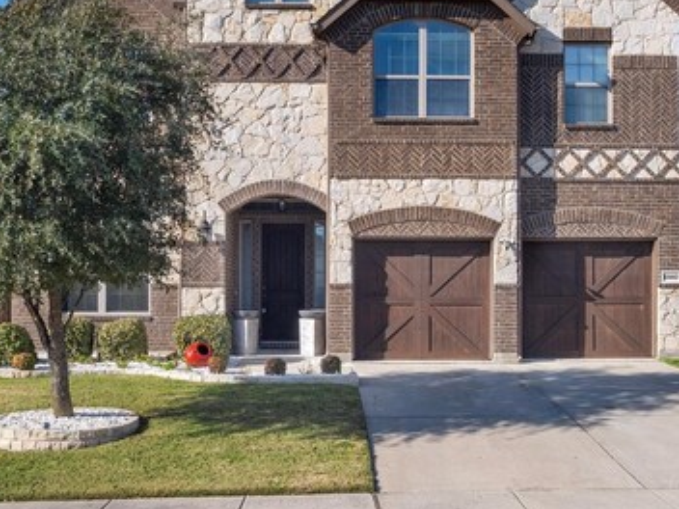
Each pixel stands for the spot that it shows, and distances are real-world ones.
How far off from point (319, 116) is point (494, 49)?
368 centimetres

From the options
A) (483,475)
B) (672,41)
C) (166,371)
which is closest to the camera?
(483,475)

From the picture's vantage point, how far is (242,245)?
17.6 metres

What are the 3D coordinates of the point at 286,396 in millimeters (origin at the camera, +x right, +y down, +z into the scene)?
(-802, 2124, 12525)

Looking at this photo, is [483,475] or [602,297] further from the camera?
[602,297]

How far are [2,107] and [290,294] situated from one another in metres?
9.57

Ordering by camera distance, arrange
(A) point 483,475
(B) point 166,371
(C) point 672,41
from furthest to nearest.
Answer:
(C) point 672,41 > (B) point 166,371 > (A) point 483,475

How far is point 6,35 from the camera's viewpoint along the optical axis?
32.2 feet

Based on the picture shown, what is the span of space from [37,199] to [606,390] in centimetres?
915

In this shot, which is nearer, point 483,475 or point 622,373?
point 483,475

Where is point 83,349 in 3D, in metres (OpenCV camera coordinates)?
(-4.96, 1.85, 15.99)

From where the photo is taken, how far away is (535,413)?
11.9 metres

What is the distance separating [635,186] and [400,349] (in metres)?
5.73

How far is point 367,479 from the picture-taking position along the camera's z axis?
8807 mm

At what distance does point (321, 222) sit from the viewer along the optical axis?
58.5 ft

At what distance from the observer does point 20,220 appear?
9.21m

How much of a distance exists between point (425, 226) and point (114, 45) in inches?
307

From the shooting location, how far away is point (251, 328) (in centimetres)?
1705

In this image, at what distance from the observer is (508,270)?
16218 millimetres

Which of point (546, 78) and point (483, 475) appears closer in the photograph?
point (483, 475)

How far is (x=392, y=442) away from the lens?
1035cm

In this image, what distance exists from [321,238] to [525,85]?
207 inches

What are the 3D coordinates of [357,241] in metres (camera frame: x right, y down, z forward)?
(0.36, -0.25, 16.34)
